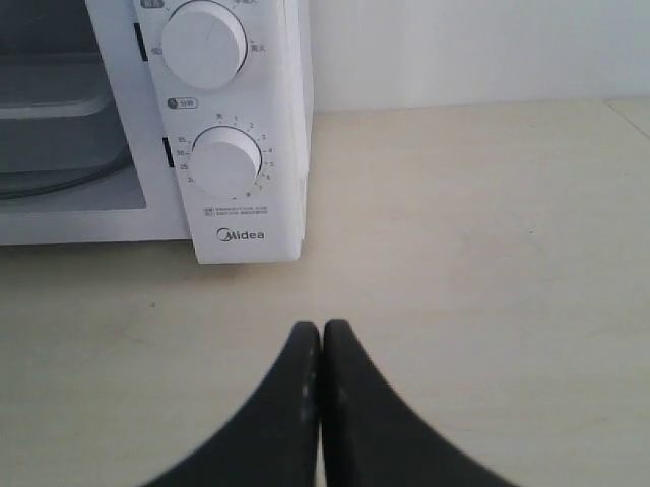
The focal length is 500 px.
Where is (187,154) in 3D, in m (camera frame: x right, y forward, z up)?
(-0.091, 0.335, 0.045)

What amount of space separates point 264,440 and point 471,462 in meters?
0.03

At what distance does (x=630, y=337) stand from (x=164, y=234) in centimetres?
35.3

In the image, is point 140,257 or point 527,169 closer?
point 140,257

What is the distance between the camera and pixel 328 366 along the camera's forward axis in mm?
95

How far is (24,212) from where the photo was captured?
0.42 metres

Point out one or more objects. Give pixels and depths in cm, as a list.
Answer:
- Midea control panel [229,152]: 31.7 cm
- container [51,101]: 42.4 cm

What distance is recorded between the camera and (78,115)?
420 millimetres

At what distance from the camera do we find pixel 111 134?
441mm

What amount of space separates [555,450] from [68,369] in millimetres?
301

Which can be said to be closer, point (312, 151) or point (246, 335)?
point (246, 335)

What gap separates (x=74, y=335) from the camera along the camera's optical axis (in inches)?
14.09

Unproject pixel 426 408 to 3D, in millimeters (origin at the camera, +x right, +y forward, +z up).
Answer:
(61, 298, -110)

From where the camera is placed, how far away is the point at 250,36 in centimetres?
28.8

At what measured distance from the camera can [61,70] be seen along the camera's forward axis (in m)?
0.49

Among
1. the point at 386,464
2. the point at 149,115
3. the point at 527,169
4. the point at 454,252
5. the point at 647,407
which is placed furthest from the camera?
the point at 527,169

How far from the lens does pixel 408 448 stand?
68mm

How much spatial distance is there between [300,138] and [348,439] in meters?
0.32
